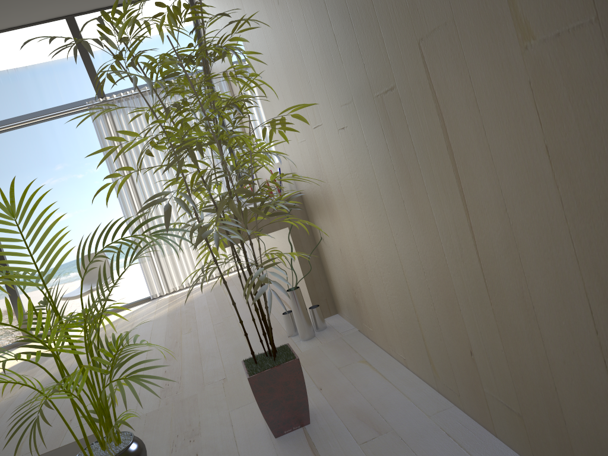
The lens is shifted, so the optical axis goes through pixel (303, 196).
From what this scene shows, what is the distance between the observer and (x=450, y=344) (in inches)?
67.1

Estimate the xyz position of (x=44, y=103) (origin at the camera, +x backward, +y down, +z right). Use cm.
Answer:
(-1459, -258, -719)

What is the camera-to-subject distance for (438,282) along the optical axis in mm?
1651

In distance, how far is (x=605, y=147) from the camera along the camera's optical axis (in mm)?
861

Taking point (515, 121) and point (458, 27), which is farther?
point (458, 27)

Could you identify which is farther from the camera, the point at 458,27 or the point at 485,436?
the point at 485,436

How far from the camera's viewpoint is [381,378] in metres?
2.18

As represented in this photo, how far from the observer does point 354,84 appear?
1805 millimetres

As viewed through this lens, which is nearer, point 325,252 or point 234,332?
point 325,252

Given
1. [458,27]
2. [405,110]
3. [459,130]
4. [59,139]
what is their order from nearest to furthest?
[458,27] → [459,130] → [405,110] → [59,139]

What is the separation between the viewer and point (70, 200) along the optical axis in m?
14.7

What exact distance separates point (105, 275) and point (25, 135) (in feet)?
47.2

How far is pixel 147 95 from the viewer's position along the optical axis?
5.30 metres

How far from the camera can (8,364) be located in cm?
450

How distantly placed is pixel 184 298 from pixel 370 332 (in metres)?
2.84

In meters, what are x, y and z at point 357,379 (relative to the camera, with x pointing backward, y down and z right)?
(-2.24, 0.78, 0.23)

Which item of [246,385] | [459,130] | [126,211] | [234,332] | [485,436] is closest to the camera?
[459,130]

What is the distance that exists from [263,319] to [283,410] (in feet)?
1.11

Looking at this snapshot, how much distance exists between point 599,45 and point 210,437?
6.45ft

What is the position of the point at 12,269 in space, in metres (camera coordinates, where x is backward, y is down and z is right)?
(-1.67, 0.23, -0.93)

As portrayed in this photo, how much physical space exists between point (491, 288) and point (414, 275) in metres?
0.49

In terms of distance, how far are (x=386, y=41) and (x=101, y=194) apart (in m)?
14.8

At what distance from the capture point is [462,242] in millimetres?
1419
